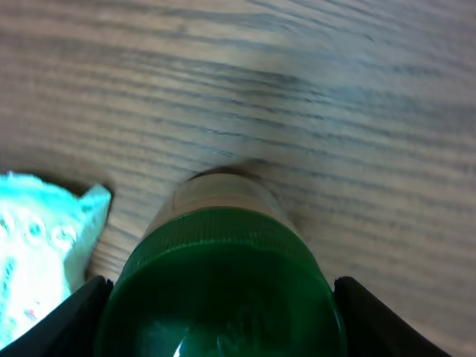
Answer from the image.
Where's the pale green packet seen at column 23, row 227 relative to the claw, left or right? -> left
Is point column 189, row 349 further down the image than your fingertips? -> yes
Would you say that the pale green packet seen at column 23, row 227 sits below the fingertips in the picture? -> no
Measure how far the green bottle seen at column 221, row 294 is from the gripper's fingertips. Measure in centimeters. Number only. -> 1.5
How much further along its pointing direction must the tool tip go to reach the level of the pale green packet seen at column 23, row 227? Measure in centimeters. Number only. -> 5.8
